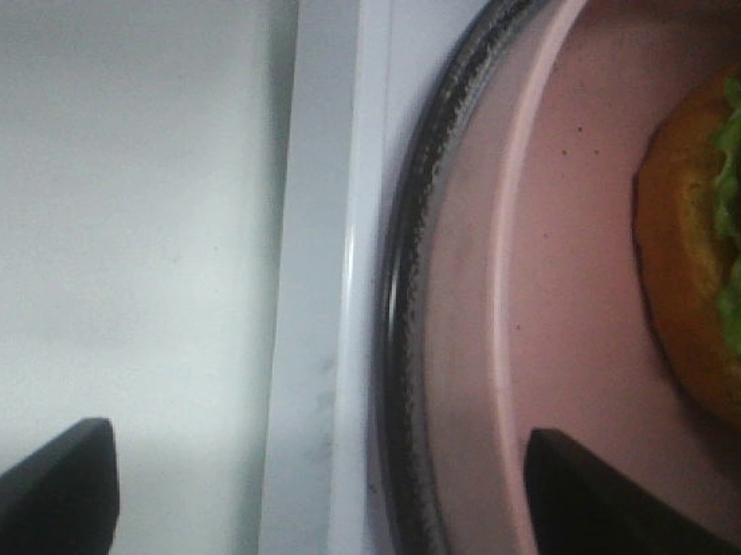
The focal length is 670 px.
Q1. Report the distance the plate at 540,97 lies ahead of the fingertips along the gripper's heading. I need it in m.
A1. 0.012 m.

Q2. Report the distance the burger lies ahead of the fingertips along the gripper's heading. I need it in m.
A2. 0.046 m.

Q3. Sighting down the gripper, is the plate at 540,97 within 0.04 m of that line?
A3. No.

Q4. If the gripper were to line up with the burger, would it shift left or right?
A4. Right.

